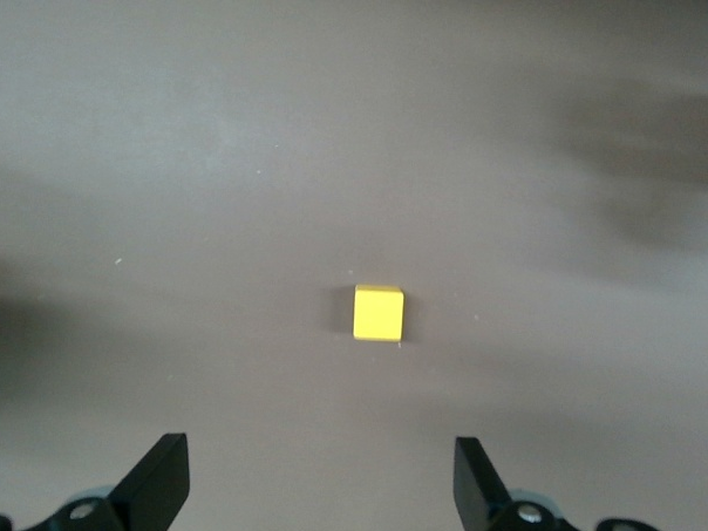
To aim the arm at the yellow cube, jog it 39 mm right and 3 mm up.
